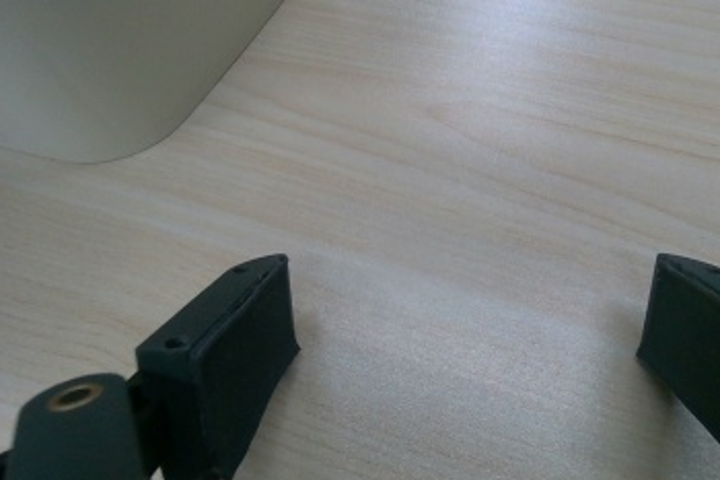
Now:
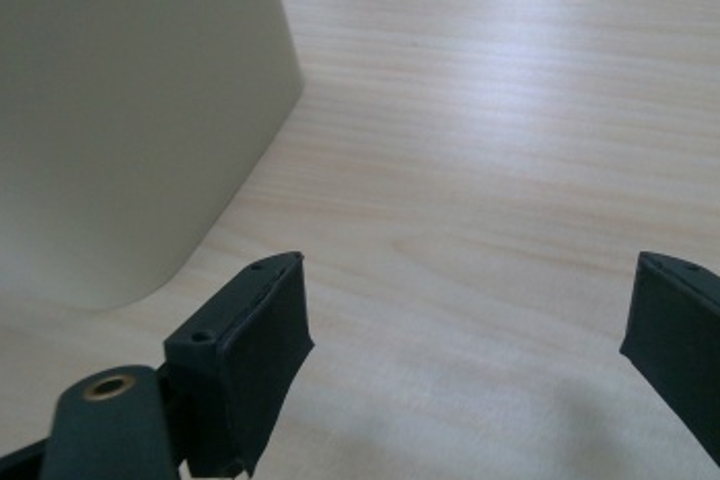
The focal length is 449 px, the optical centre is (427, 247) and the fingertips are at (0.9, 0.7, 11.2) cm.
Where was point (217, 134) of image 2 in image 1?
out of view
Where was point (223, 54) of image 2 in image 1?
out of view
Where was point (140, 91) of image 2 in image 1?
out of view
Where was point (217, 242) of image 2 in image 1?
[223, 100]
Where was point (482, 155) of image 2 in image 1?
[517, 26]
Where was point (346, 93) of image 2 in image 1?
out of view
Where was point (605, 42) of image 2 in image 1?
out of view
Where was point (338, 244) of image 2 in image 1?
[364, 107]
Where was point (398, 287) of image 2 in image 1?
[433, 154]
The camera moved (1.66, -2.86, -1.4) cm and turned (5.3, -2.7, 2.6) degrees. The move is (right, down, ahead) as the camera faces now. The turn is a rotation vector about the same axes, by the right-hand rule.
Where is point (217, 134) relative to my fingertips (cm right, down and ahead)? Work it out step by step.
Match in image 1: out of view, so can't triangulate
Estimated depth ≈ 15.8 cm
Right of the camera = (x - centre x) × depth / focal length = (217 - 427) × 15.8 / 449 = -7.4 cm
Down from the camera = (y - centre y) × depth / focal length = (134 - 247) × 15.8 / 449 = -4.0 cm
Offset = (right, down, depth) - fingertips = (-7.4, -4.0, 15.8) - (0.9, 0.7, 11.2) = (-8.3, -4.7, 4.6) cm
Between the fingers? no
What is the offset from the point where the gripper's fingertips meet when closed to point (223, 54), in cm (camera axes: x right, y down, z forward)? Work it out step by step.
Match in image 1: out of view, so can't triangulate
Estimated depth ≈ 15.2 cm
Right of the camera = (x - centre x) × depth / focal length = (223 - 427) × 15.2 / 449 = -6.9 cm
Down from the camera = (y - centre y) × depth / focal length = (54 - 247) × 15.2 / 449 = -6.5 cm
Offset = (right, down, depth) - fingertips = (-6.9, -6.5, 15.2) - (0.9, 0.7, 11.2) = (-7.8, -7.2, 4.0) cm
Between the fingers? no
